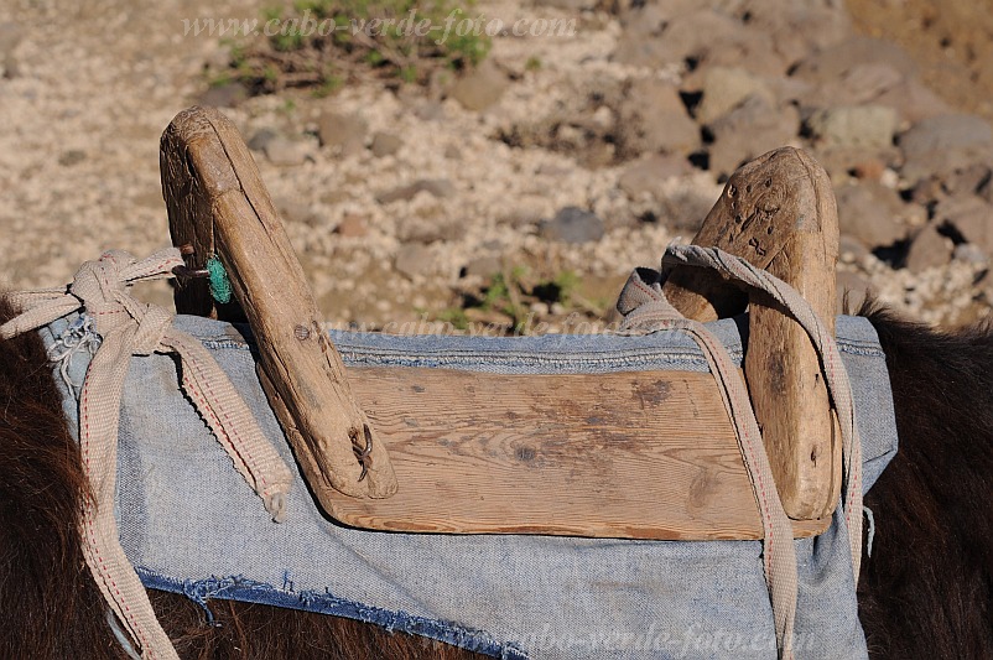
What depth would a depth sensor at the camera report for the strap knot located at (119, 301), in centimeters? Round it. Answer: Around 109 centimetres.
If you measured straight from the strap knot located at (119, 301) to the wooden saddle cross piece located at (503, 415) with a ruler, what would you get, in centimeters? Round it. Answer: Around 29 centimetres.
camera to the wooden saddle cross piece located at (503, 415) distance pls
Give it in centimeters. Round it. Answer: Around 109 centimetres.
